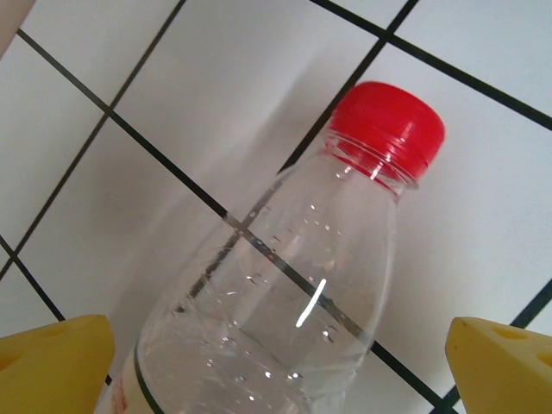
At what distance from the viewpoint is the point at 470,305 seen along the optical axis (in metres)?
0.118

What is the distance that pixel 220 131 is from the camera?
6.18 inches

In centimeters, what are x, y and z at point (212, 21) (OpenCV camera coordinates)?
(-3.0, -9.1, 16.4)

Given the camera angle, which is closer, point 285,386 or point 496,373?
point 496,373

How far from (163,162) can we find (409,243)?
0.383ft

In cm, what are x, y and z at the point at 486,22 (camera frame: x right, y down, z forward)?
(7.9, -6.9, 12.5)

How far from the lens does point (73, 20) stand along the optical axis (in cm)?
19.5

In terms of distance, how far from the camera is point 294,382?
0.129 meters

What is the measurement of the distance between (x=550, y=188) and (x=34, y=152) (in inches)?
9.73

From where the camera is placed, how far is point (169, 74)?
0.556ft

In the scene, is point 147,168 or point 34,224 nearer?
point 147,168

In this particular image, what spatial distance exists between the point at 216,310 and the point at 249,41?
121 millimetres

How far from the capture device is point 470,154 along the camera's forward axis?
123 millimetres

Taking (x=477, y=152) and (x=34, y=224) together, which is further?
(x=34, y=224)

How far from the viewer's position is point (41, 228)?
187mm

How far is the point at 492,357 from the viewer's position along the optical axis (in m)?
0.076

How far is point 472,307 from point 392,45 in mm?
104

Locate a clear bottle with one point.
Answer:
(276, 294)
